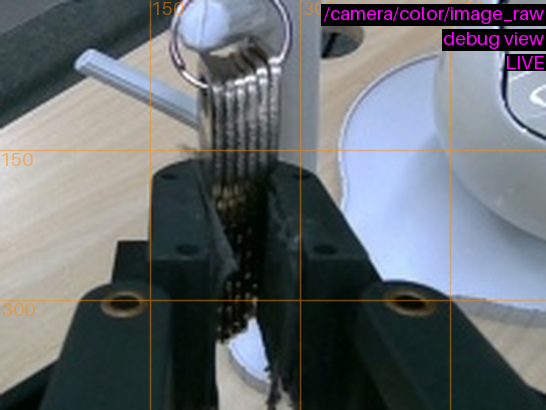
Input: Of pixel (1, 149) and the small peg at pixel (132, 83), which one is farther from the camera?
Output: pixel (1, 149)
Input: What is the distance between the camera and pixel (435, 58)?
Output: about 360 millimeters
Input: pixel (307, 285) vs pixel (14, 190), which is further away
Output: pixel (14, 190)
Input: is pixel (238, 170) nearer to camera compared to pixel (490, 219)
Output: yep
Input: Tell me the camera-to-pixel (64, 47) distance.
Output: about 1391 millimeters
